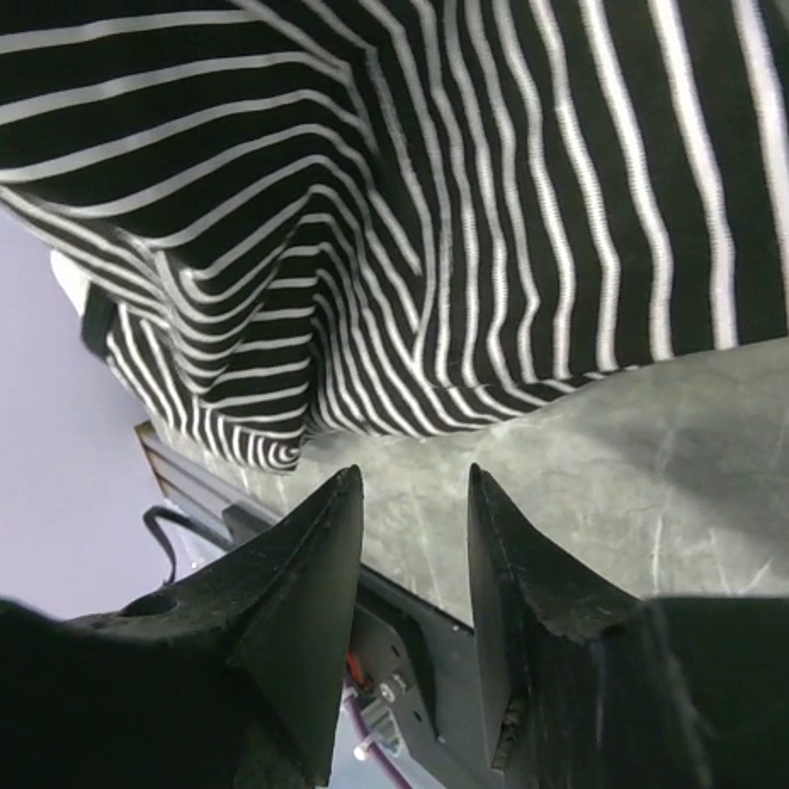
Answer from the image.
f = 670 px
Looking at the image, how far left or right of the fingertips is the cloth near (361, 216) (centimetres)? 1.7 cm left
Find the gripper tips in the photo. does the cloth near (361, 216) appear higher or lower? higher
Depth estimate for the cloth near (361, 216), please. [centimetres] ~18.7 cm
